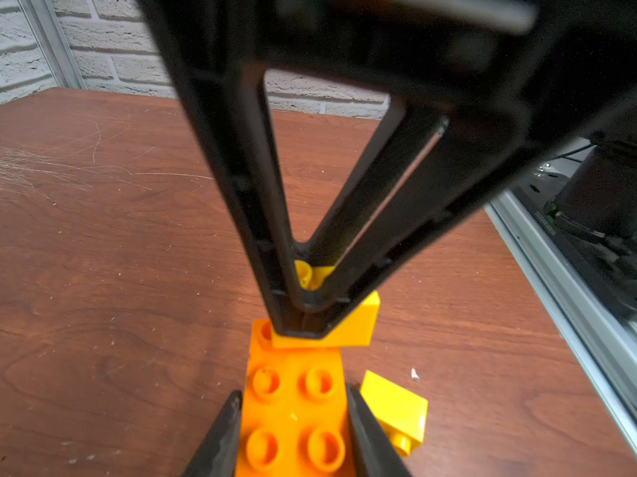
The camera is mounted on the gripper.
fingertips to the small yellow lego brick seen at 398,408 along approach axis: 1.8 cm
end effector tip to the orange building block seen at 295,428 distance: 1.4 cm
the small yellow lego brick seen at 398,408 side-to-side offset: right 4.8 cm
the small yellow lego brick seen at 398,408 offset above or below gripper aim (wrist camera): down 3.2 cm
